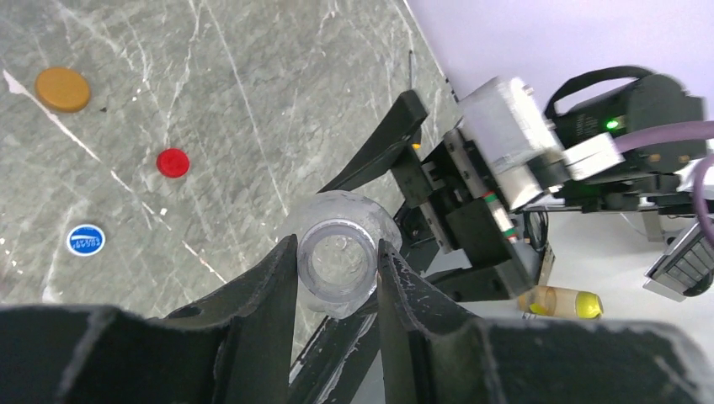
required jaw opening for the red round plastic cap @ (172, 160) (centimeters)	3.2
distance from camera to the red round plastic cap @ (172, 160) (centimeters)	38.9
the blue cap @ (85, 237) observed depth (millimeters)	331
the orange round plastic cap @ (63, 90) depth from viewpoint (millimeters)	331
